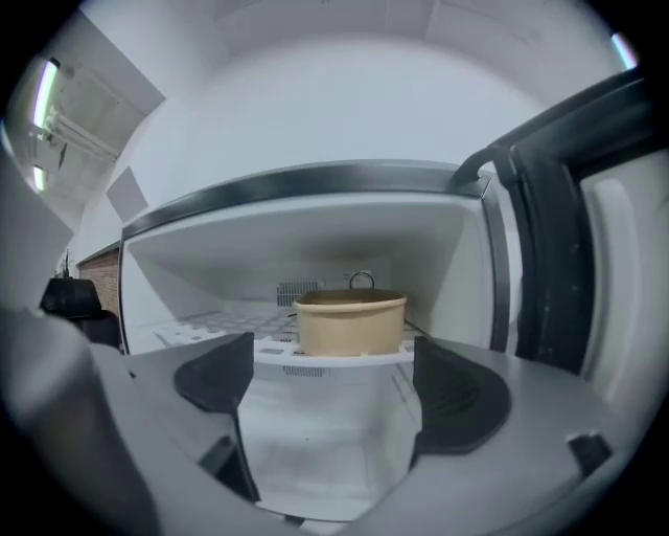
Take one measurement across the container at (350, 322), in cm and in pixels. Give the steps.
True size: about 9.1 cm
Opposite edges: (298, 325), (404, 317)
Size in pixels = sqrt((404 - 298)^2 + (325 - 317)^2) = 106 px
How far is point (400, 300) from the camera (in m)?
0.125
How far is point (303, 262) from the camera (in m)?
0.283
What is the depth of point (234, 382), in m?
0.056
